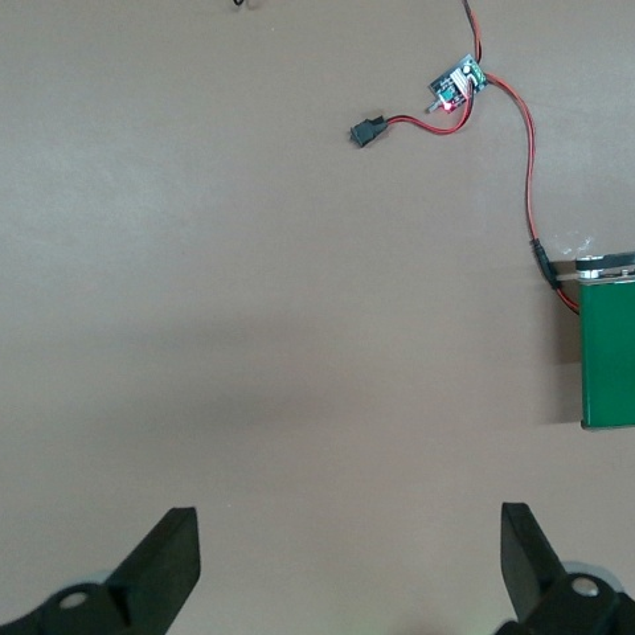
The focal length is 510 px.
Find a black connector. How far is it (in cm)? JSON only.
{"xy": [368, 128], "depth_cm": 52.5}
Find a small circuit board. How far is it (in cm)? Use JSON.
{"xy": [465, 80], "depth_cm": 51.5}
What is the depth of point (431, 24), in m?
0.514
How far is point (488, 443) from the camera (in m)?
0.604
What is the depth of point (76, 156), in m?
0.548
